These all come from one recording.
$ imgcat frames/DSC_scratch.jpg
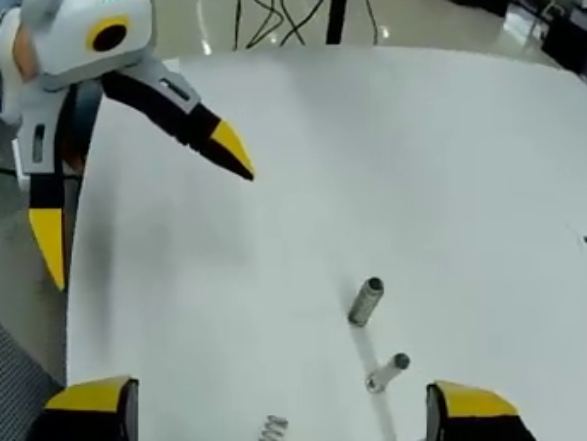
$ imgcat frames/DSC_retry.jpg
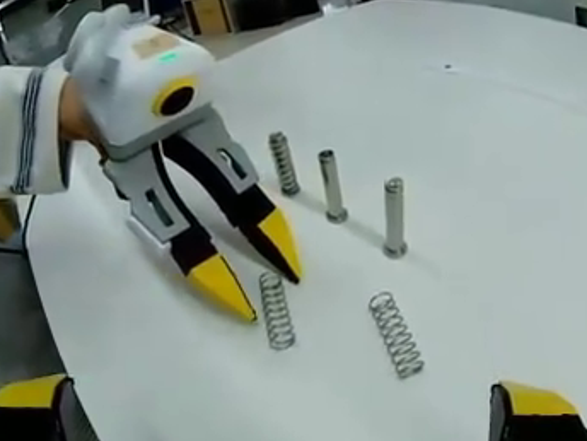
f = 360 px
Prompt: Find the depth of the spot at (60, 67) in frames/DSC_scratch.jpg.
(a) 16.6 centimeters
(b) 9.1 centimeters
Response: a

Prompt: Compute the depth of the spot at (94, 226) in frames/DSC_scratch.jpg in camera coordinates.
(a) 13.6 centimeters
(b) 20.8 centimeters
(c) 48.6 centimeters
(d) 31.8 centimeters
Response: d

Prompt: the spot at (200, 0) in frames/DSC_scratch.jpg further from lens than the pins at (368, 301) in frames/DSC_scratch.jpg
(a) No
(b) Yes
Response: b

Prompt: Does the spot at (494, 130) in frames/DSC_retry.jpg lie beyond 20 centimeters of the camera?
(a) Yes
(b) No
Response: a

